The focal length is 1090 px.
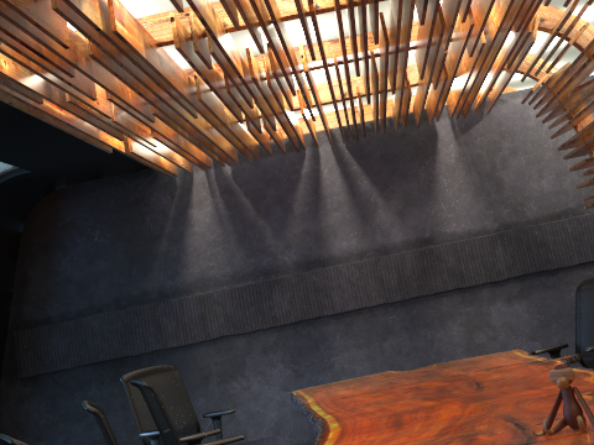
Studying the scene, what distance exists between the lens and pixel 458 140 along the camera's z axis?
11.2m

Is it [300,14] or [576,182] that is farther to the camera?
[576,182]

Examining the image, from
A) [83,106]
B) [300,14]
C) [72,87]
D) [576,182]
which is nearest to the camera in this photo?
[300,14]

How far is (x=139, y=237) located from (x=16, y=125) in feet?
12.3

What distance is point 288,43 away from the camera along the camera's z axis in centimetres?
677

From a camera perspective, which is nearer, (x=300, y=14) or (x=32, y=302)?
(x=300, y=14)

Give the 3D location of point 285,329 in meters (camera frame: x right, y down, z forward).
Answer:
(-0.11, 1.02, 11.20)

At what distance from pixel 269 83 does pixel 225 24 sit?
1.12m

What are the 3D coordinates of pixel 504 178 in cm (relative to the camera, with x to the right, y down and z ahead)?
(209, -44, 1112)

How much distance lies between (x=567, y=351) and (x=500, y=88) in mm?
2800

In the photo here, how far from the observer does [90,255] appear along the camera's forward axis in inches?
448

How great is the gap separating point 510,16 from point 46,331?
6.37 m

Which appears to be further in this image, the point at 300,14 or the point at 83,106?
the point at 83,106

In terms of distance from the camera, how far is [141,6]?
7211mm

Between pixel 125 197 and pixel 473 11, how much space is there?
536cm

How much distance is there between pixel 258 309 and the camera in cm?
1121

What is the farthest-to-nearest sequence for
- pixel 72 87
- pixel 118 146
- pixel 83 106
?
pixel 118 146 > pixel 83 106 > pixel 72 87

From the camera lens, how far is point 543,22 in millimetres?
7875

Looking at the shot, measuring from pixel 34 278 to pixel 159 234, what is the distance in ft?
4.37

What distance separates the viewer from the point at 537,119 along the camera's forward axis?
1113 centimetres

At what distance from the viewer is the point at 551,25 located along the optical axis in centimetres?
787

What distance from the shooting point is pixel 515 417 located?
5.11 metres

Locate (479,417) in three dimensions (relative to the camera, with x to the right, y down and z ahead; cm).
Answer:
(85, 88, 536)
